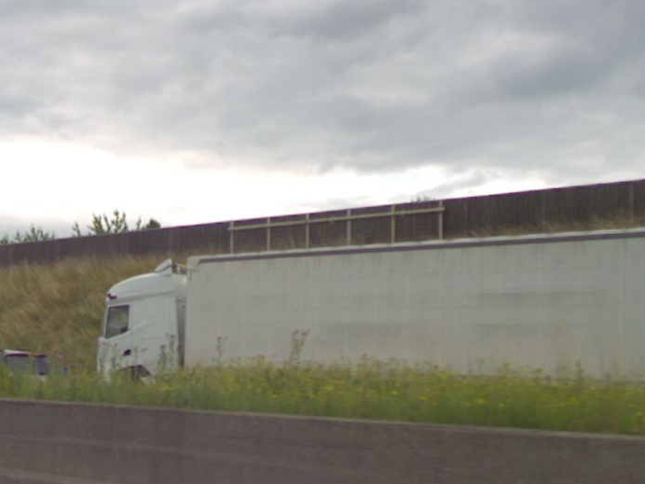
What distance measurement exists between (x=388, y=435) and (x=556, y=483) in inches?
41.7

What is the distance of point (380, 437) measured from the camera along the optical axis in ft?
20.3

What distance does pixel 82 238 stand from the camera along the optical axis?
1983 inches

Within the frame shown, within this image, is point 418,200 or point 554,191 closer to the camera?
point 554,191

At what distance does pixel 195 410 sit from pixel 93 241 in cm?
4454

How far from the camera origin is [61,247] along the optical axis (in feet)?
168

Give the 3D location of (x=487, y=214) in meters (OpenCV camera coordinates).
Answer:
(6.32, -0.99, 39.83)

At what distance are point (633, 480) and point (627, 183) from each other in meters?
33.5

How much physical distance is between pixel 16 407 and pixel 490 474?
4.15 m

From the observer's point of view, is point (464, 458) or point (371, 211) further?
point (371, 211)

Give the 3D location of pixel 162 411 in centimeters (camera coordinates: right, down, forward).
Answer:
(-122, 126, 703)

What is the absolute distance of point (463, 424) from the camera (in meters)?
6.04

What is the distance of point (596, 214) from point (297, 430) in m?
33.1

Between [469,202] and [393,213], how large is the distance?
307 centimetres

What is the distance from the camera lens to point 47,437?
752 cm

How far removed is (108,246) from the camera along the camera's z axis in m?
49.3

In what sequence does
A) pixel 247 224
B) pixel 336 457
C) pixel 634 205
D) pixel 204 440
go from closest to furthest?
pixel 336 457 → pixel 204 440 → pixel 634 205 → pixel 247 224

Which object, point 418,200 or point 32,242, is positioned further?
point 32,242

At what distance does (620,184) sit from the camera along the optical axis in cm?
3771

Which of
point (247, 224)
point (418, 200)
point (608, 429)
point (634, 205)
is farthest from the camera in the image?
point (247, 224)

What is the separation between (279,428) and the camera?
21.4 ft

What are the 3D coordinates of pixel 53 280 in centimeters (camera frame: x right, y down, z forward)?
(-1430, 190, 4831)

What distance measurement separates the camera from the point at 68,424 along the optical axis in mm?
7420
